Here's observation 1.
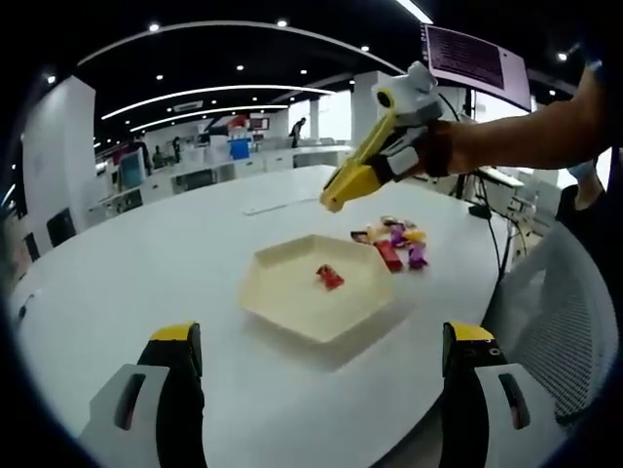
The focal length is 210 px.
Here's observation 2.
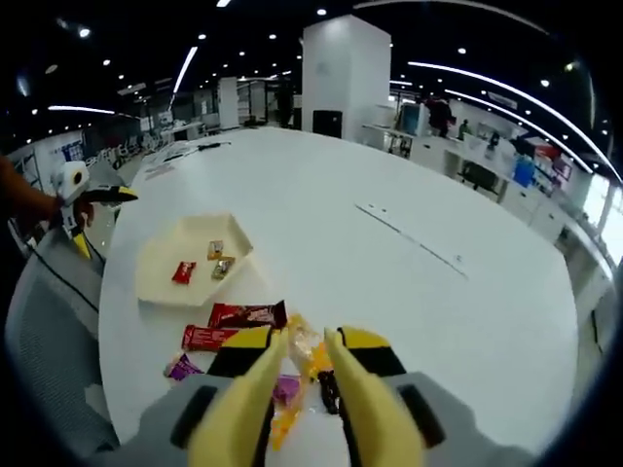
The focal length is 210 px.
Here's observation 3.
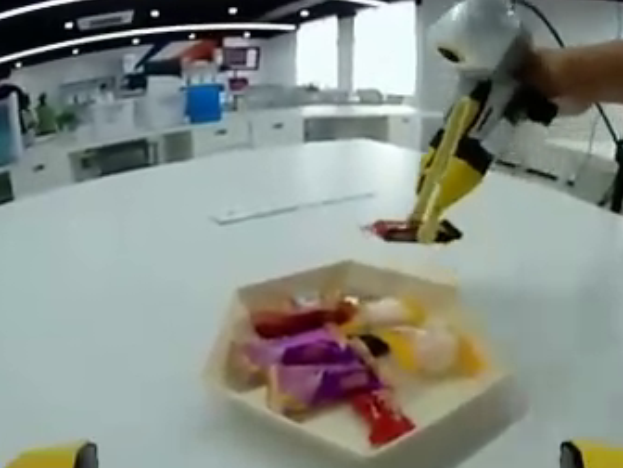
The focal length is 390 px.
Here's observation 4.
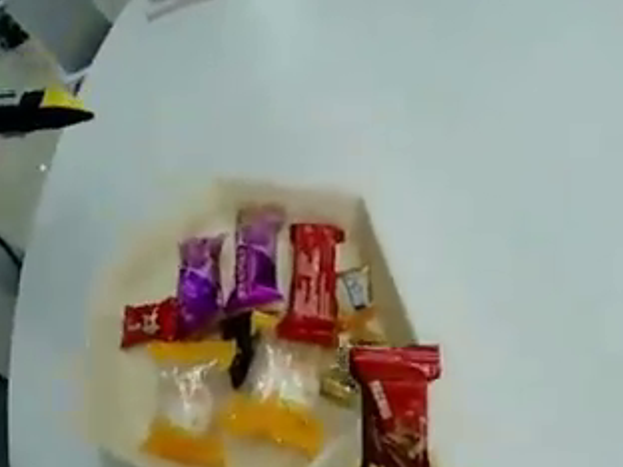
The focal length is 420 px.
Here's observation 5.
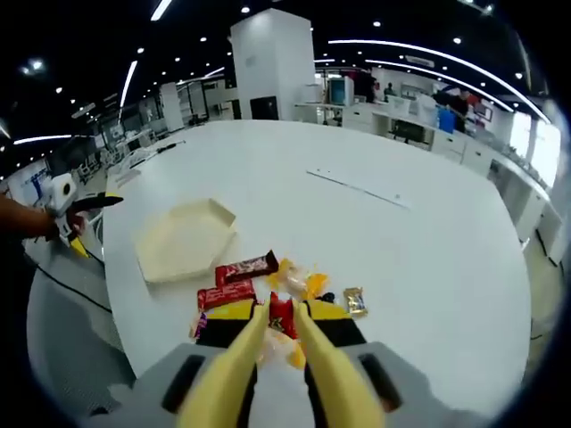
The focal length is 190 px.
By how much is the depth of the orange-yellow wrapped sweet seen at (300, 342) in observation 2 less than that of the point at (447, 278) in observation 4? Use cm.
6.5cm
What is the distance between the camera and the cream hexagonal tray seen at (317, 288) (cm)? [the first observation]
about 28.7cm
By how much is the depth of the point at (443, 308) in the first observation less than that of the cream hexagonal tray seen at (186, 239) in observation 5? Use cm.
9.1cm
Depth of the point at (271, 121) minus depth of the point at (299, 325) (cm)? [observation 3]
about 237.4cm
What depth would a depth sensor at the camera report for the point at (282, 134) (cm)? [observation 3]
about 272.7cm
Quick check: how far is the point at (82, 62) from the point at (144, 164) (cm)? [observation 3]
about 425.5cm
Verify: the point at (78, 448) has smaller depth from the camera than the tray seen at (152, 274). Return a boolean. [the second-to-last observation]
true
